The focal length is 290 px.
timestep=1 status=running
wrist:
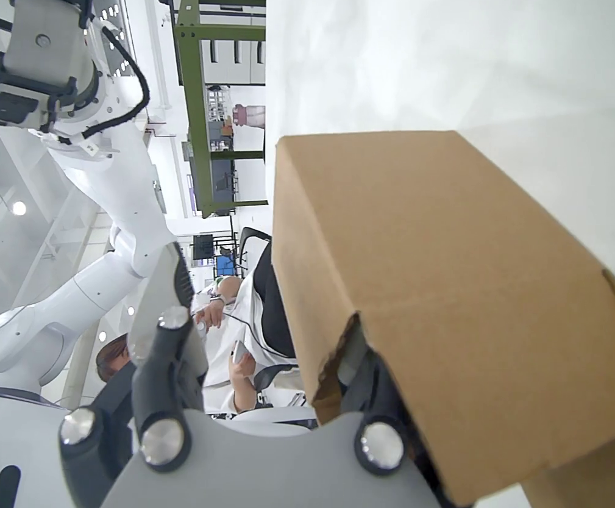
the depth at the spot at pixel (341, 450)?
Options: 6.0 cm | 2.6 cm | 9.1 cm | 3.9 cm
6.0 cm
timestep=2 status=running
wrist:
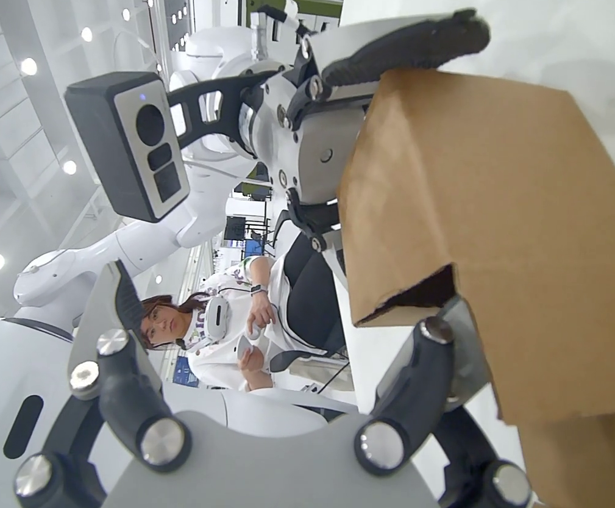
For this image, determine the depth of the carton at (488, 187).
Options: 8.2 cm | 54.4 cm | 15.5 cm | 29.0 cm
8.2 cm
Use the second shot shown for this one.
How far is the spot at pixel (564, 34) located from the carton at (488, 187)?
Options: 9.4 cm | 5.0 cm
9.4 cm
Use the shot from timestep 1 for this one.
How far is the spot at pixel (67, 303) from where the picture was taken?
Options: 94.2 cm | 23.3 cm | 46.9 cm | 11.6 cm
46.9 cm
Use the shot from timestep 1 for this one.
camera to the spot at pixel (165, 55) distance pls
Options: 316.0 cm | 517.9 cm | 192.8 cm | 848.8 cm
517.9 cm
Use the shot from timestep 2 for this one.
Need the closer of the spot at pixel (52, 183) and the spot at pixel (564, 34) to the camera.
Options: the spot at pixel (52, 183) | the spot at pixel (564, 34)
the spot at pixel (564, 34)
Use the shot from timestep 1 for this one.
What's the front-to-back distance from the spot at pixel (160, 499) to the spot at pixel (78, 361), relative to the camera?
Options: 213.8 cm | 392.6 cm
392.6 cm
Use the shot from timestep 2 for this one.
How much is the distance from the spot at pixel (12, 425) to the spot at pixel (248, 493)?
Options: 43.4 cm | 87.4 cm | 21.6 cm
43.4 cm
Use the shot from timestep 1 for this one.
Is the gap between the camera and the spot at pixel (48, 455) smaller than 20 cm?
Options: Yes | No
No
